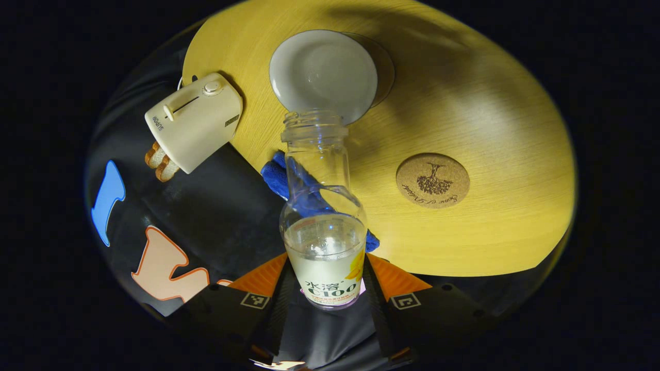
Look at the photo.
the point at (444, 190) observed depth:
6in.
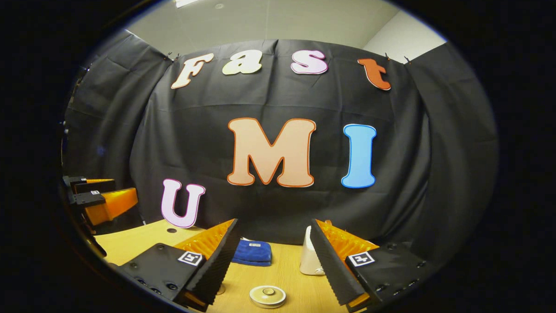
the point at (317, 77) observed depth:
26in.
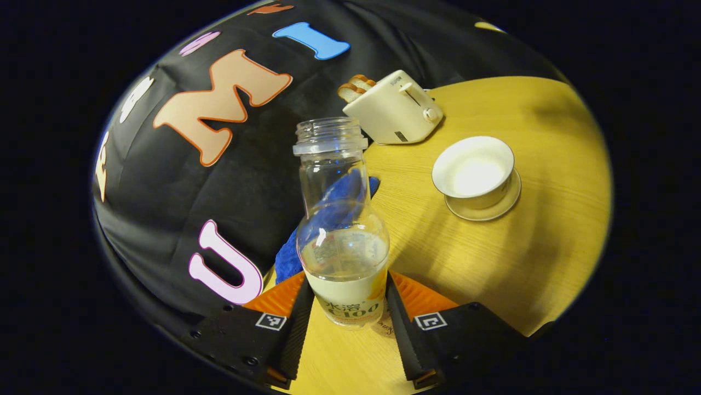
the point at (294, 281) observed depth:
5in.
